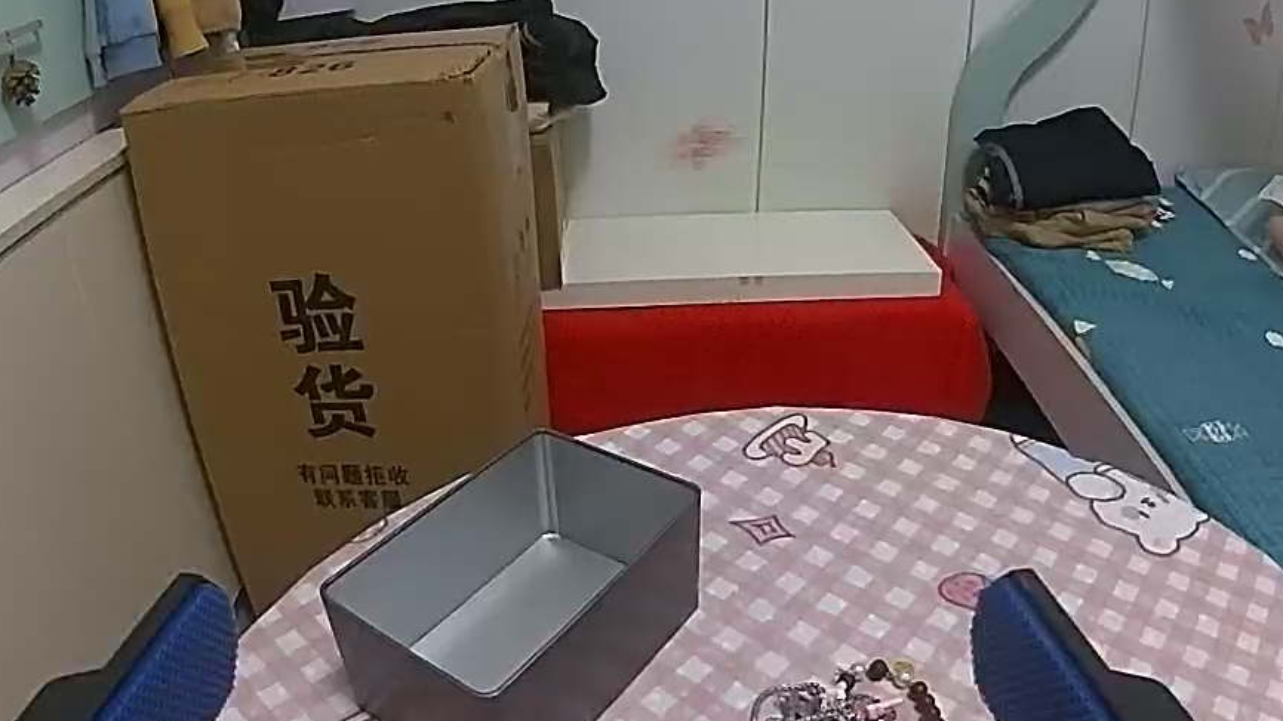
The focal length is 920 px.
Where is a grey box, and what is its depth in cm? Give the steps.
Position in the image: (495, 626)
Edges: (432, 506), (626, 687)
Apparent size = √((626 - 432)² + (687 - 506)²) = 265 px
Actual size ≈ 11.6 cm
Distance from the camera = focal length × actual size / apparent size = 920 × 11.6 / 265 = 40.3 cm
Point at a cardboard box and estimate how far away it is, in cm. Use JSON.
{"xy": [329, 199], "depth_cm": 97.9}
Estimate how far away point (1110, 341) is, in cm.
119.0
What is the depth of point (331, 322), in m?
1.055
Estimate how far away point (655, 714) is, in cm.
36.4
